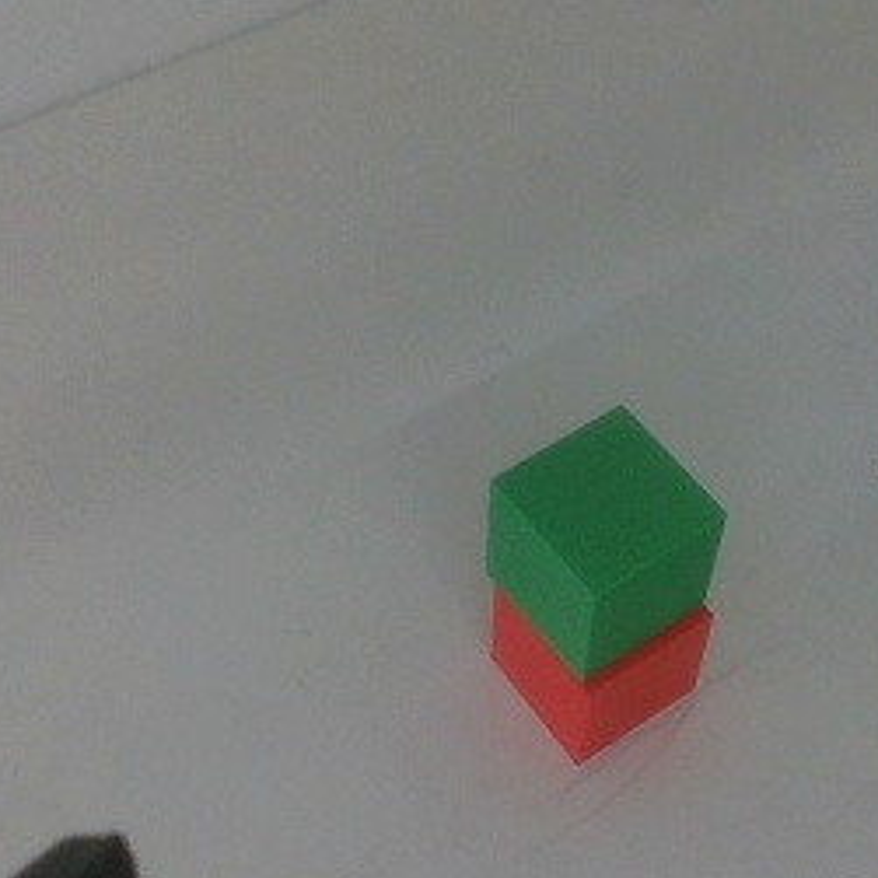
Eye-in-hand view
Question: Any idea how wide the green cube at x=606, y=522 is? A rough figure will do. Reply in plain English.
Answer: The true width of the green cube at x=606, y=522 is 7 cm.

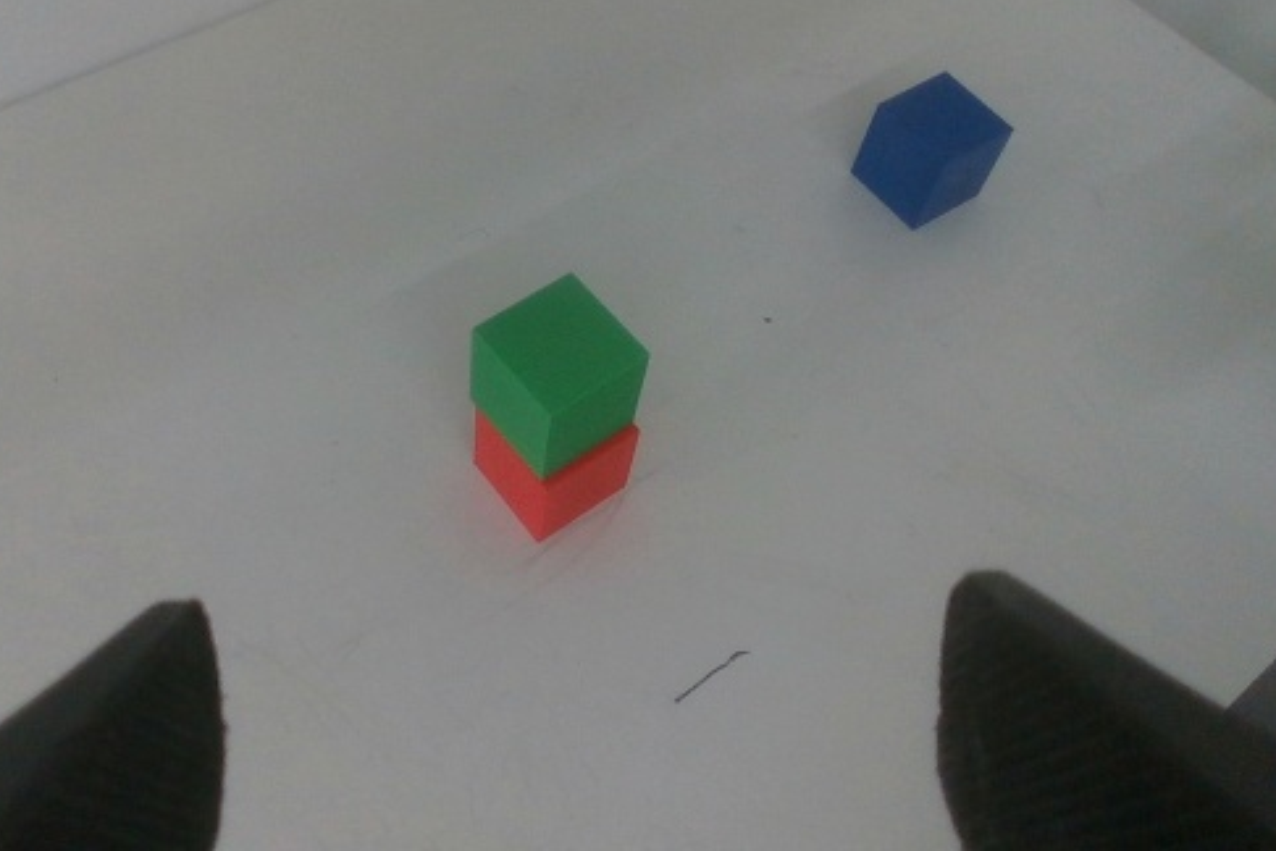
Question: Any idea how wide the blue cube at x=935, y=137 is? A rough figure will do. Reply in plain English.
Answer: The true width of the blue cube at x=935, y=137 is 7 cm.

